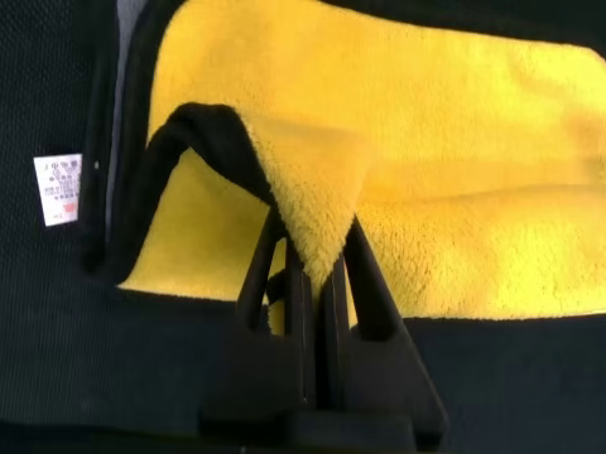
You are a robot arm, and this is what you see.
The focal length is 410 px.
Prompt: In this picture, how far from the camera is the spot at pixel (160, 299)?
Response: 0.162 m

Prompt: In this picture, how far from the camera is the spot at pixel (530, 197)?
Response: 0.167 m

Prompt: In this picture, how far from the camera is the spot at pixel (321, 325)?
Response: 0.091 m

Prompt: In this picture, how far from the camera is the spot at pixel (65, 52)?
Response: 0.139 m

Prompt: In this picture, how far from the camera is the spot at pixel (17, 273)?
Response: 0.138 m

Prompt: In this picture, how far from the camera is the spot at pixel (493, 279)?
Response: 0.144 m

